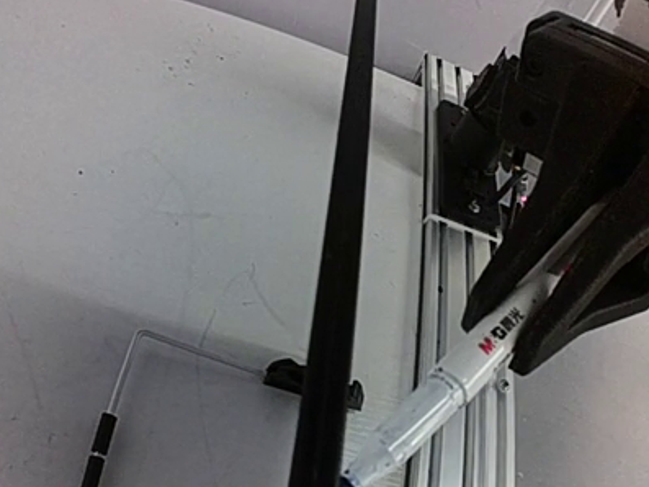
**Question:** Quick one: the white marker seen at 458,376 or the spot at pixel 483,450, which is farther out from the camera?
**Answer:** spot at pixel 483,450

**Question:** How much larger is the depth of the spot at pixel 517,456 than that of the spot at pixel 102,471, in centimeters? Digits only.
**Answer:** 11.0

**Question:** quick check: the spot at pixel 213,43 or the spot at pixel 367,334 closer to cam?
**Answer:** spot at pixel 367,334

